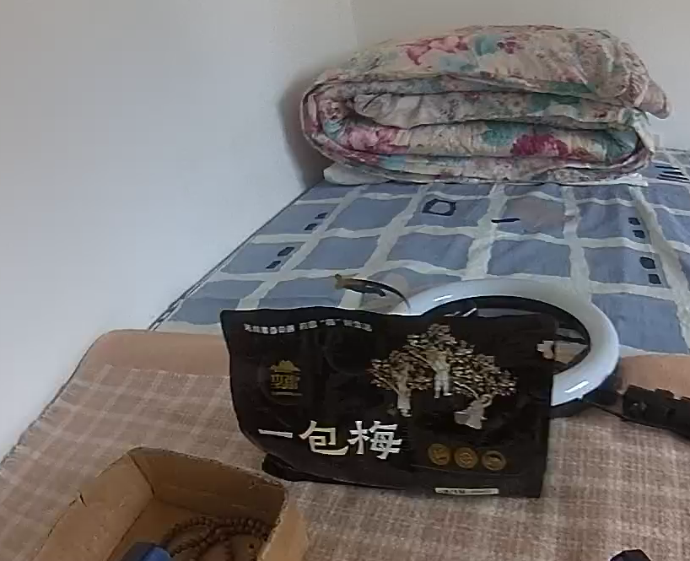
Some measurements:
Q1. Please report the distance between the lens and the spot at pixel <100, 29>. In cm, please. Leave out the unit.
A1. 63.5

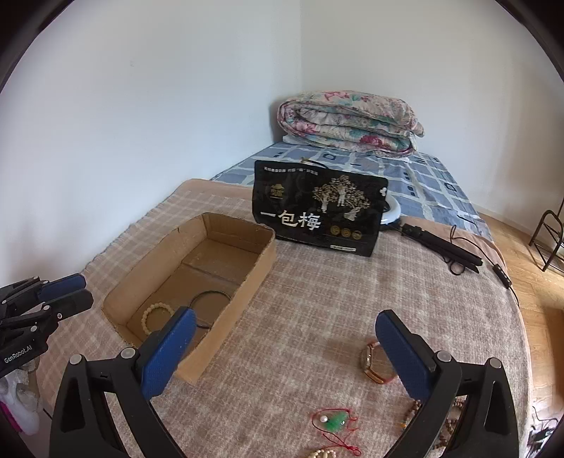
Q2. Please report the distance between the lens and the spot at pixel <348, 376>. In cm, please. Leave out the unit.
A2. 22.1

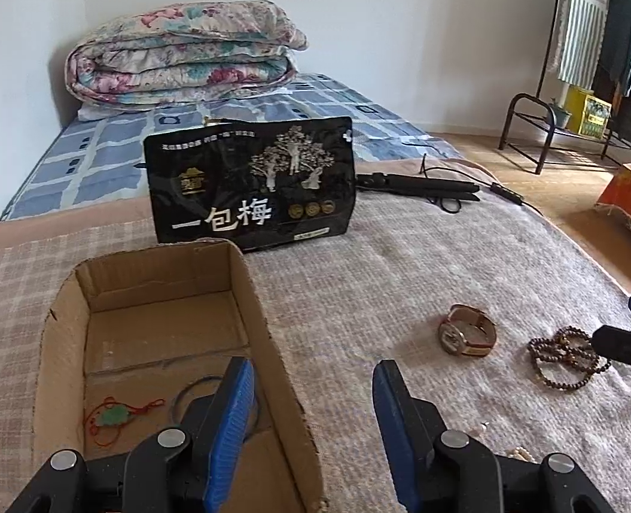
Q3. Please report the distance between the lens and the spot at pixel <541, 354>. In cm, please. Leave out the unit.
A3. 31.8

